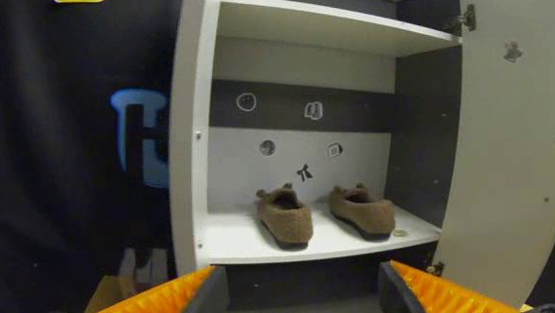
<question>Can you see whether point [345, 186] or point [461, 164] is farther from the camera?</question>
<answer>Point [345, 186].</answer>
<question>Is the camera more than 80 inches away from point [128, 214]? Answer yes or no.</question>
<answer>No.</answer>
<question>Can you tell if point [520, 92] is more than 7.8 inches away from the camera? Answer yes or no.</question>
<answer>Yes.</answer>
